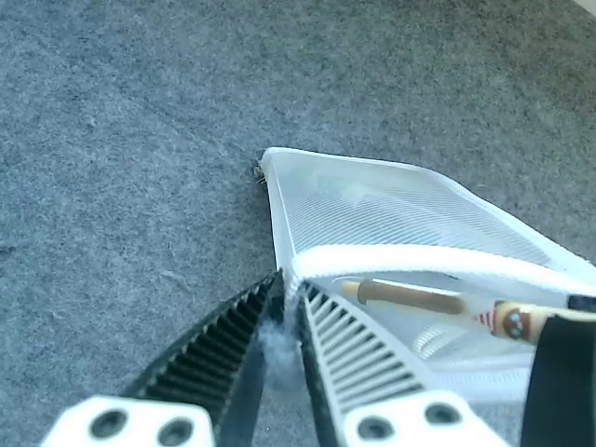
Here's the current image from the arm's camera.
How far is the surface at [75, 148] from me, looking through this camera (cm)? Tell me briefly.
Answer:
Roughly 28.0 cm.
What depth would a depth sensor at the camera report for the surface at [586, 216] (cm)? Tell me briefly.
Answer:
Approximately 33.2 cm.
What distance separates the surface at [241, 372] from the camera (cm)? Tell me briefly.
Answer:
Around 9.2 cm.
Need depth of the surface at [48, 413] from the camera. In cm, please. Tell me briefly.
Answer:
Around 25.9 cm.
